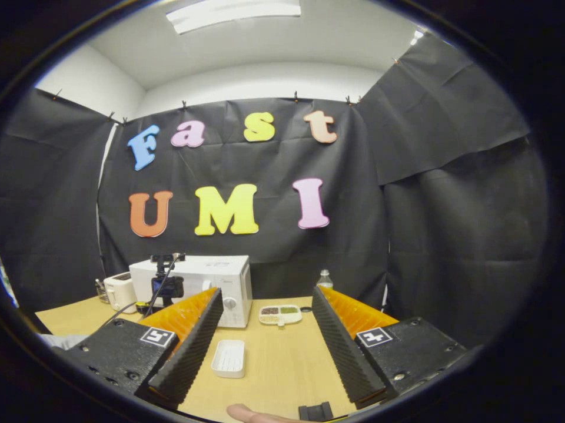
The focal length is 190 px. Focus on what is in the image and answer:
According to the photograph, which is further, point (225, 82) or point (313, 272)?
point (225, 82)

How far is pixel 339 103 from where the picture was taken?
1076 mm

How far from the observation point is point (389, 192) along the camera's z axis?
866 mm

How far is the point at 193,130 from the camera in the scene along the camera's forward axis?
3.300 feet

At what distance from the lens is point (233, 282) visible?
1.665ft

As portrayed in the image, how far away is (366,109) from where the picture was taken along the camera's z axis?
3.167 ft

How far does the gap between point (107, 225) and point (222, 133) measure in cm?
102.3

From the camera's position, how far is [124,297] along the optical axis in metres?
0.459

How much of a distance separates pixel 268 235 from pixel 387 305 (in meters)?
0.868

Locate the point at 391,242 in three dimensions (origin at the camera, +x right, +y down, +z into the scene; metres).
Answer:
(0.577, 0.181, 0.857)

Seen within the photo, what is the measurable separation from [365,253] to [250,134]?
996mm

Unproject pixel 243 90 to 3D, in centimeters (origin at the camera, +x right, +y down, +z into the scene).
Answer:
(-31.1, -124.3, 132.2)

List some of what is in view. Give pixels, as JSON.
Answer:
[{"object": "white tray", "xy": [229, 358]}]

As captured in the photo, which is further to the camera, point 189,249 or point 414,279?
point 189,249

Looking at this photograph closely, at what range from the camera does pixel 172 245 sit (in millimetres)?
900

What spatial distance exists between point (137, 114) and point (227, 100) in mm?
1166

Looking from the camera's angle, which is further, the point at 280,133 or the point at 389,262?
the point at 280,133

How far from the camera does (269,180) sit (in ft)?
3.254
